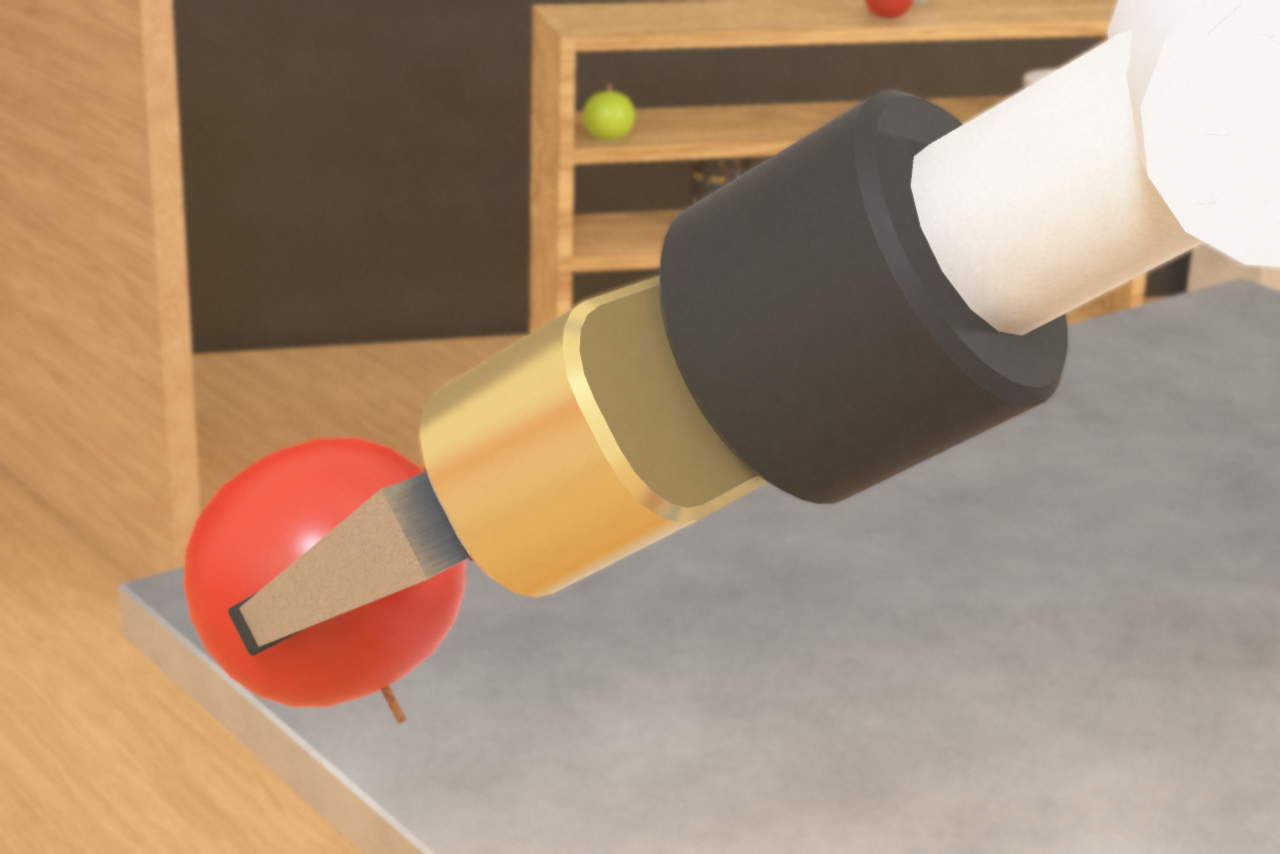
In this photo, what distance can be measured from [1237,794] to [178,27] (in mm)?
2702

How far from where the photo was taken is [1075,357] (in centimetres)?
139.0

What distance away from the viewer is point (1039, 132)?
0.430 meters

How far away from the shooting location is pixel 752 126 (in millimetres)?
2761

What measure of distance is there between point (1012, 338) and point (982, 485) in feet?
2.492

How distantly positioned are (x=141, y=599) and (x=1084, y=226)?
2.352 ft

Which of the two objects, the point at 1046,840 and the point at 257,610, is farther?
the point at 1046,840

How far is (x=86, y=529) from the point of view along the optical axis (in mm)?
2909

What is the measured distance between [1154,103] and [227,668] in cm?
27.9

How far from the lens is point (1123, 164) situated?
420mm

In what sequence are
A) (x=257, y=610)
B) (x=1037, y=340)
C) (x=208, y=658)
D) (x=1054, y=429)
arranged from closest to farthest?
(x=1037, y=340) < (x=257, y=610) < (x=208, y=658) < (x=1054, y=429)

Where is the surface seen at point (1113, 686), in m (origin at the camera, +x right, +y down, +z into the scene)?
(0.214, 0.117, 1.003)

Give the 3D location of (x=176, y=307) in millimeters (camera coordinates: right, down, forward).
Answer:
(-539, -139, 2580)

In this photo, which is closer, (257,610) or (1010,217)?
(1010,217)

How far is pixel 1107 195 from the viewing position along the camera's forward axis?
1.389ft

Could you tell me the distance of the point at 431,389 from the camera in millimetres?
3430

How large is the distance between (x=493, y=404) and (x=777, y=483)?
2.52 inches

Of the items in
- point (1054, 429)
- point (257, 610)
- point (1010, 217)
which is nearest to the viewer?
point (1010, 217)

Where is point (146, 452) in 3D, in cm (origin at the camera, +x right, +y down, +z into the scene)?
(-59.9, 3.1, 268.9)

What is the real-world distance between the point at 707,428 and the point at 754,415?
0.012 metres

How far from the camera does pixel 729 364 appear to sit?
17.92 inches

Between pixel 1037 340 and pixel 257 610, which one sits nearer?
pixel 1037 340

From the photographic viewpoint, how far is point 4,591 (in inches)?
109.06
